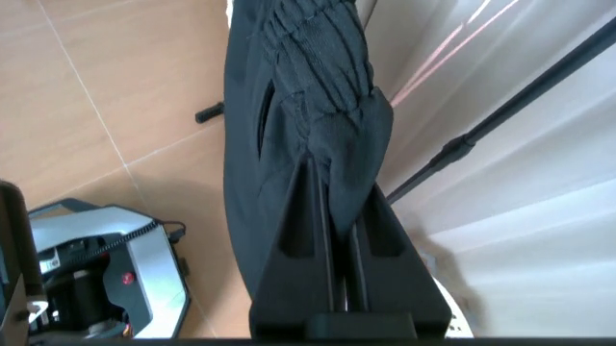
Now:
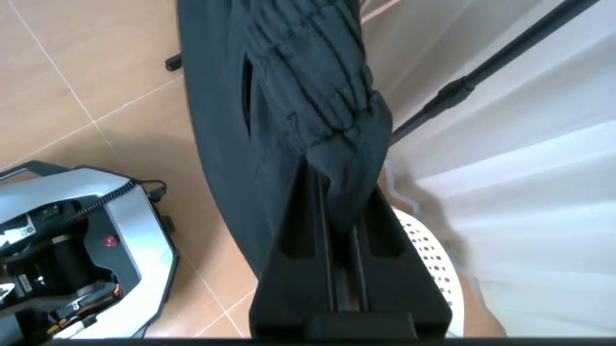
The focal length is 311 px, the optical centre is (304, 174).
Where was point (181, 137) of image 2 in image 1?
[203, 183]
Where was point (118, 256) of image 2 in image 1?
[133, 294]
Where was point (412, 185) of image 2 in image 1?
[426, 239]
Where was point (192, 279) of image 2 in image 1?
[200, 325]
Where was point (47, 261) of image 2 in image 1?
[66, 296]
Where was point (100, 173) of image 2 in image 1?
[127, 212]
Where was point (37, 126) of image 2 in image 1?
[75, 168]
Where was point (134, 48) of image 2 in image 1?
[169, 102]
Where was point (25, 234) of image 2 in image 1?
[50, 266]
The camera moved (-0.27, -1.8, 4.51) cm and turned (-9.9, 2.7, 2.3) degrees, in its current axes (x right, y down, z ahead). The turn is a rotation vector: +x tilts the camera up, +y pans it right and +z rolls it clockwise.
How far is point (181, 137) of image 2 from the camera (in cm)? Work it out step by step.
Match in image 1: (203, 183)
Lens distortion: small
Corrected for the turn = (203, 183) rotated by (9.9, -2.7, -2.3) degrees = (185, 133)
Parallax in x = 185 - 181 = 4 px, too small to triangulate
Depth by eye ~ 122.2 cm
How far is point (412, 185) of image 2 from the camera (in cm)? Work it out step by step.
Match in image 1: (426, 239)
Lens distortion: small
Corrected for the turn = (426, 239) rotated by (9.9, -2.7, -2.3) degrees = (409, 179)
Parallax in y = 179 - 185 = -6 px, too small to triangulate
Depth by eye ~ 128.0 cm
